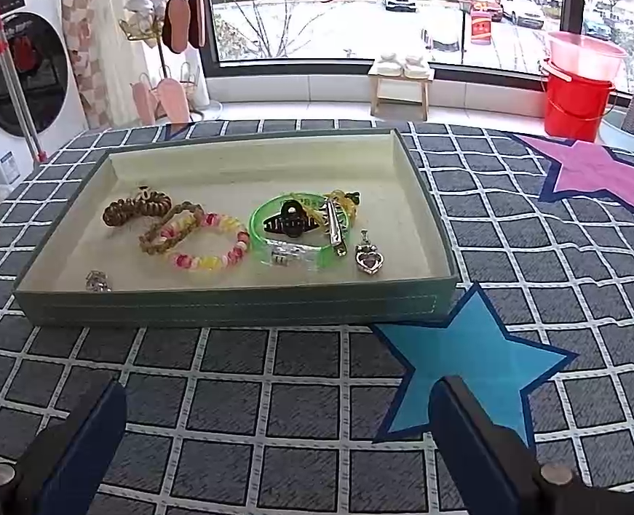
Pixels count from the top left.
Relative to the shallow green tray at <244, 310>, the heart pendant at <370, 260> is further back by 48 mm.
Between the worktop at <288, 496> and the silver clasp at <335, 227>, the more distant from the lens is the silver clasp.
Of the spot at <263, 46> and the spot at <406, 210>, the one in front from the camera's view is the spot at <406, 210>.
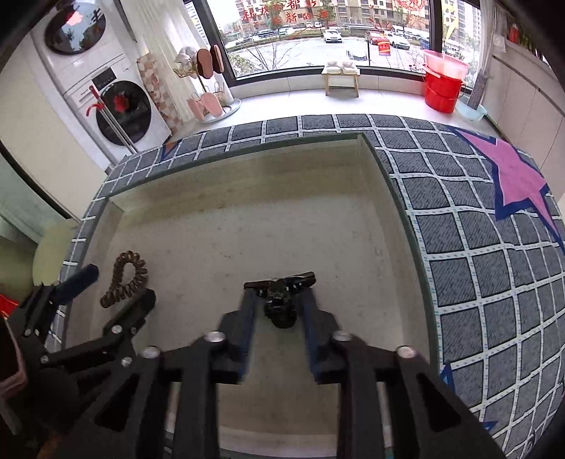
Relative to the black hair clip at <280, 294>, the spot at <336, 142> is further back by 40 mm.
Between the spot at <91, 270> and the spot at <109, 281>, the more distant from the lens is the spot at <109, 281>.
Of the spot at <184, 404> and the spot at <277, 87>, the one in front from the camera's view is the spot at <184, 404>.
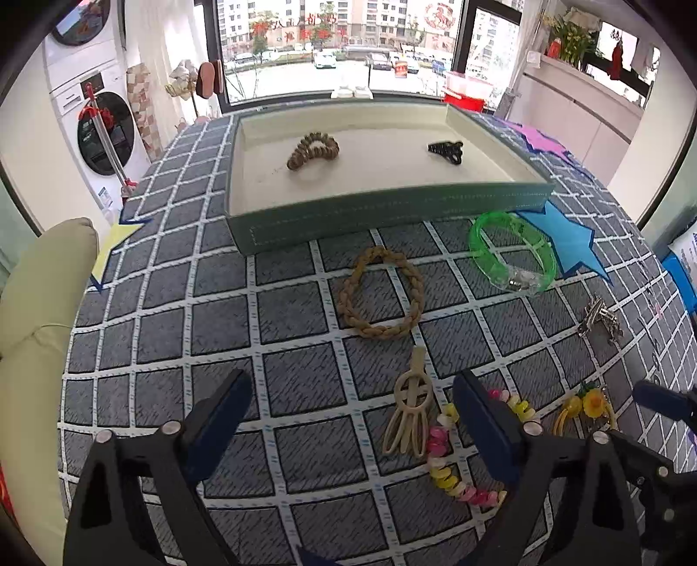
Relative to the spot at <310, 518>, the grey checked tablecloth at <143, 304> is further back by 55 mm.
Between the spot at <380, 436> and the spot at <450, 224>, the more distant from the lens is the spot at <450, 224>.
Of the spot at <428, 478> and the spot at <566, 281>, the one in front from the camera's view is the spot at <428, 478>.
